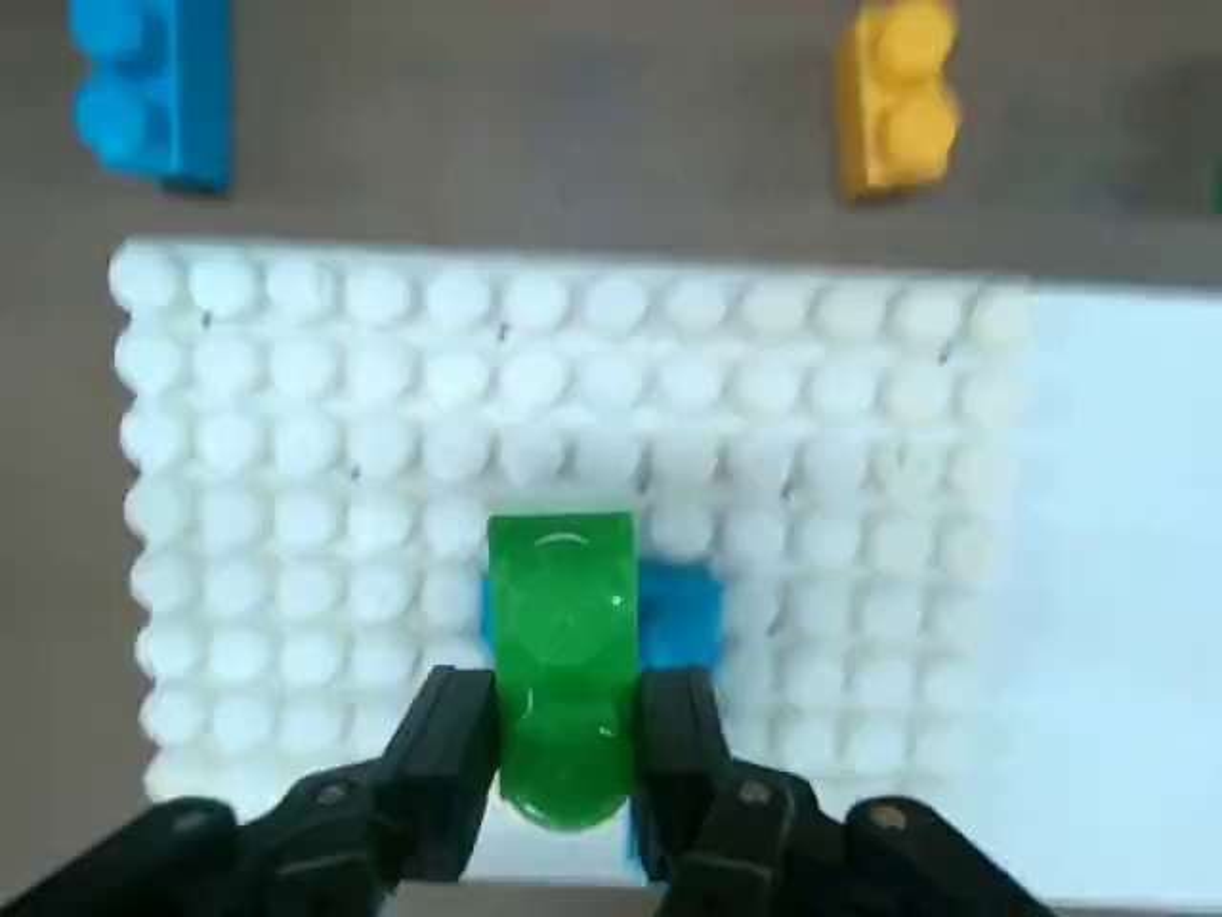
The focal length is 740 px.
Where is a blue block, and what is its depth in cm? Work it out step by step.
Position in the image: (149, 113)
Opposite edges: (77, 96), (230, 96)
Span in pixels = 230 − 77 = 153 px
True span ≈ 5.9 cm
Distance from the camera = focal length × true span / span in pixels = 740 × 5.9 / 153 = 28.5 cm
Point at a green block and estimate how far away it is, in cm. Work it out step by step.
Position in the image: (562, 572)
Opposite edges: (563, 516), (563, 828)
Span in pixels = 828 − 516 = 312 px
True span ≈ 5.7 cm
Distance from the camera = focal length × true span / span in pixels = 740 × 5.7 / 312 = 13.5 cm
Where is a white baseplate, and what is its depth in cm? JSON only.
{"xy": [804, 430], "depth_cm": 31.1}
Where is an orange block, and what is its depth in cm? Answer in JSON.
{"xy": [898, 113], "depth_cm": 27.3}
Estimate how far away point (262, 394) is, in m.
0.308
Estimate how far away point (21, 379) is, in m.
0.335
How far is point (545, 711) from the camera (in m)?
0.132
